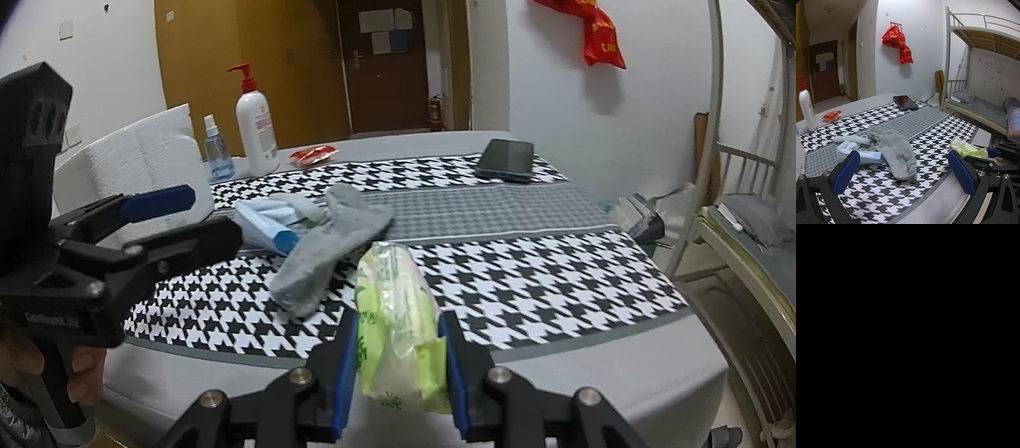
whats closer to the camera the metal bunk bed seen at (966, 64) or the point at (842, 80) The metal bunk bed seen at (966, 64).
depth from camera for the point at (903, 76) Approx. 1.59 meters.
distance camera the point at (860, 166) Approx. 0.18 meters.
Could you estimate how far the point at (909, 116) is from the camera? Approx. 0.38 meters.
